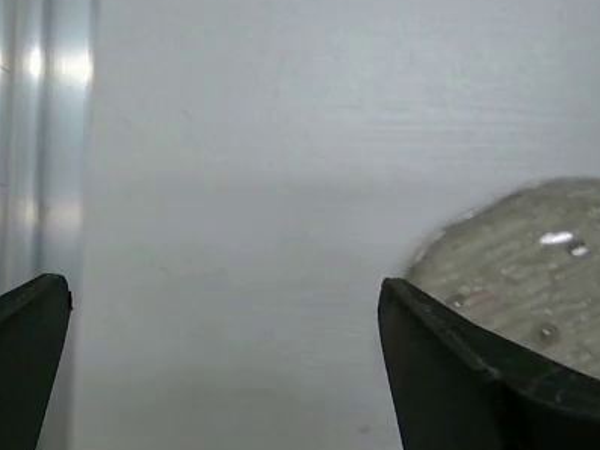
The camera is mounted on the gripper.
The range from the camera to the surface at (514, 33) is 300 millimetres.
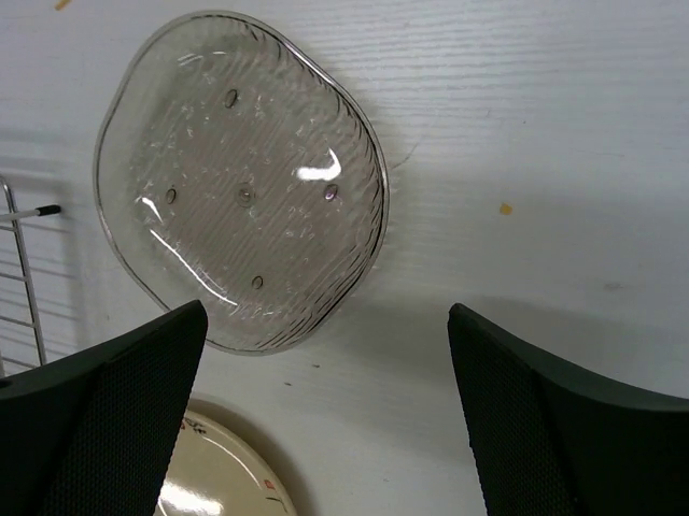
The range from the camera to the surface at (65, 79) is 229 millimetres.
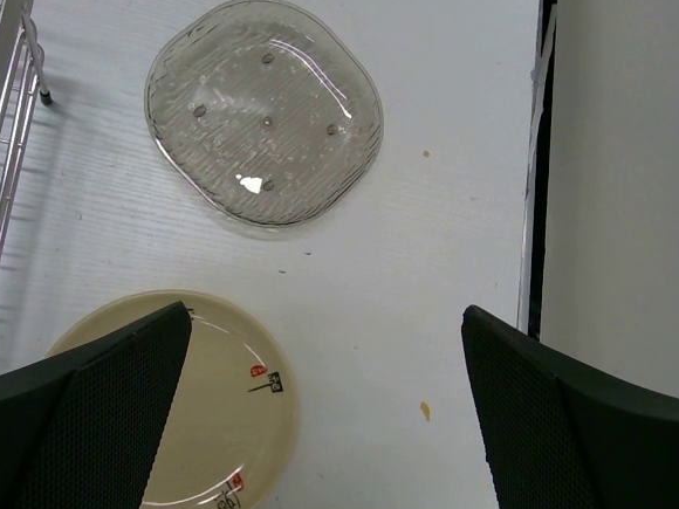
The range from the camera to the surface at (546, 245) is 406 millimetres.
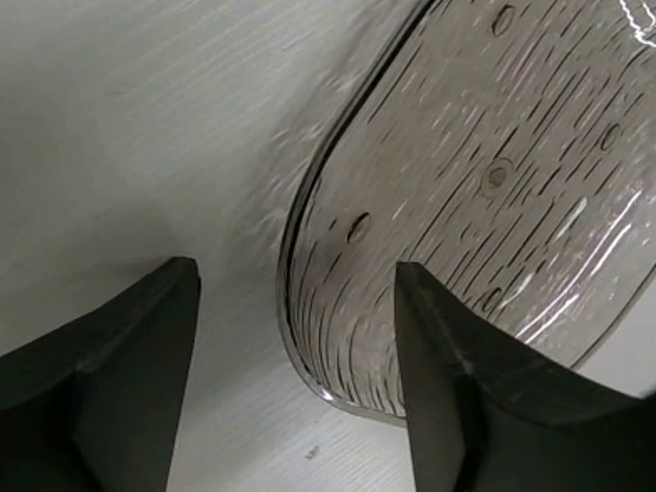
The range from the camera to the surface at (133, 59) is 123 millimetres.
